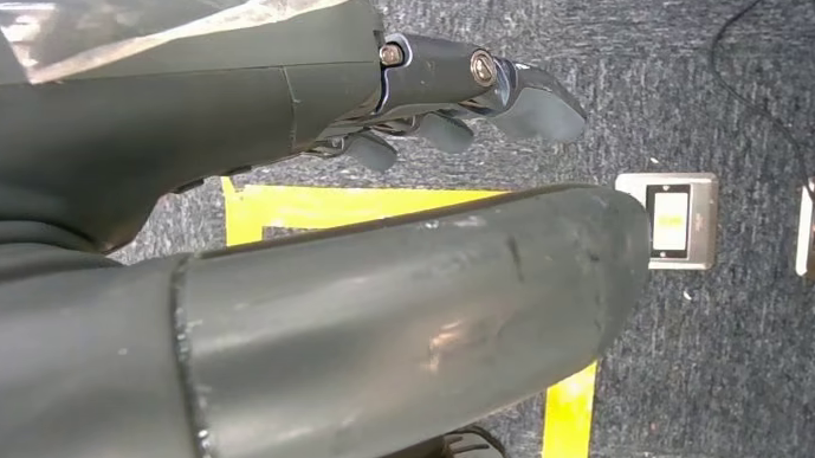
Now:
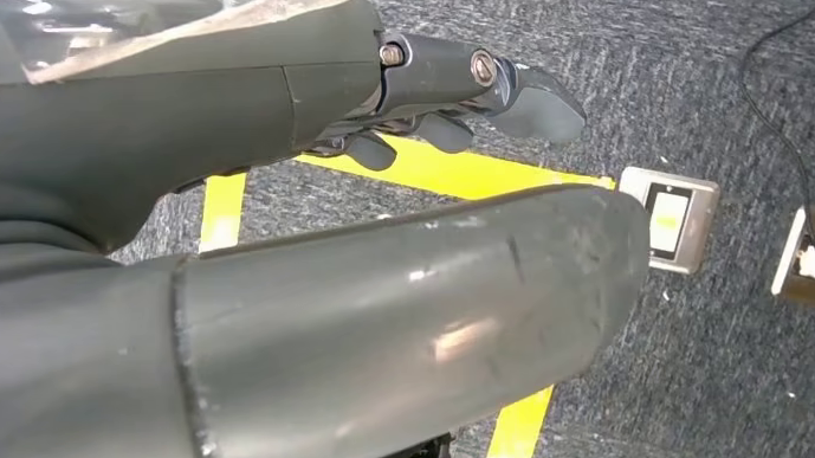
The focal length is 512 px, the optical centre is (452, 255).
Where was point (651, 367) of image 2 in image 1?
[688, 372]
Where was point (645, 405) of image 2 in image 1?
[691, 413]
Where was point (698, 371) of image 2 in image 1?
[739, 368]
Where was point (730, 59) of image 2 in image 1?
[698, 51]
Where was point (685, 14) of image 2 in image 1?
[644, 19]
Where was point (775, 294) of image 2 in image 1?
[801, 273]
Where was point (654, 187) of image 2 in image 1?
[651, 189]
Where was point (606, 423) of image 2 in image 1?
[654, 438]
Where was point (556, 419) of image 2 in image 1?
[602, 443]
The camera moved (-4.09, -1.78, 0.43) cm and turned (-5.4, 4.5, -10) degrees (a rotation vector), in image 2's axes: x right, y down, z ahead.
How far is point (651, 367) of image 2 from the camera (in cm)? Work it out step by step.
In image 1: (688, 372)
Lens distortion: small
With the camera's turn undone = (688, 372) rotated by (5.4, -4.5, 10) degrees = (619, 353)
Parallax in x = 619 − 651 = -32 px
Pixels from centre = 619 − 452 = 167 px
Depth = (focal length × move right − pixels from centre × move ahead) ÷ parallax = (512 × (-4.09) − 167 × 0.43) ÷ (-32) = (-2094.08 − 71.81) ÷ (-32) = -2165.89 ÷ (-32) = 67.7 cm
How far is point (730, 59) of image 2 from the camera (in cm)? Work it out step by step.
In image 1: (698, 51)
Lens distortion: small
With the camera's turn undone = (698, 51) rotated by (5.4, -4.5, 10) degrees = (694, 45)
Parallax in x = 694 − 730 = -36 px
Pixels from centre = 694 − 452 = 242 px
Depth = (focal length × move right − pixels from centre × move ahead) ÷ parallax = (512 × (-4.09) − 242 × 0.43) ÷ (-36) = (-2094.08 − 104.06) ÷ (-36) = -2198.14 ÷ (-36) = 61.1 cm
